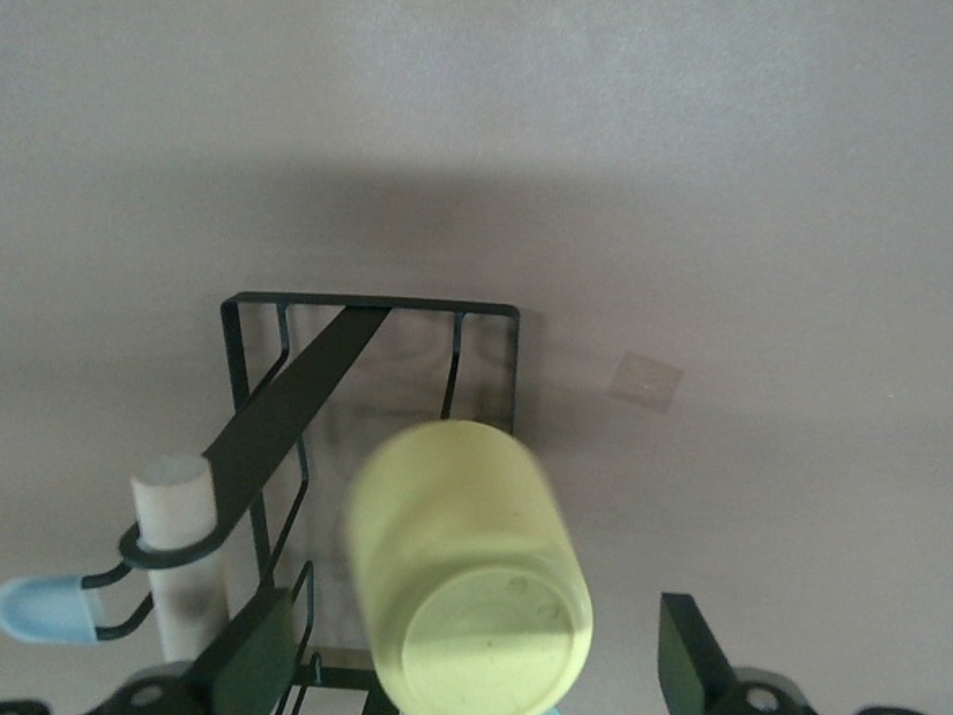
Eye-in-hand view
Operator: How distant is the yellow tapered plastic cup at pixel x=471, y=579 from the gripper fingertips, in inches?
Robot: roughly 0.4 inches
